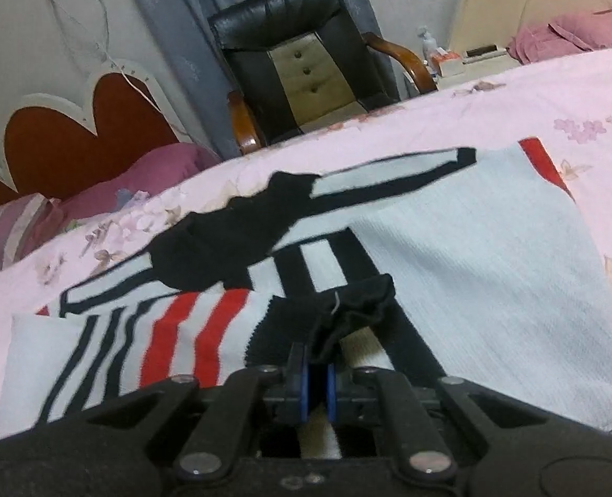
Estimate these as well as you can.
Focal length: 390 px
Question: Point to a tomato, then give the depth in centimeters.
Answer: I can't answer that: there isn't a tomato in the photo.

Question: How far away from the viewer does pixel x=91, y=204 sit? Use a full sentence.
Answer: Pixel x=91, y=204 sits 150.7cm from the camera.

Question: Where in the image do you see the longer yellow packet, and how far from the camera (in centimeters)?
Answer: I can't find the longer yellow packet in this picture.

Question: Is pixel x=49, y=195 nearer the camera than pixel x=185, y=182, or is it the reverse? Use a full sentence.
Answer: Comparing pixel x=49, y=195 with pixel x=185, y=182, the nearer to the camera is pixel x=185, y=182.

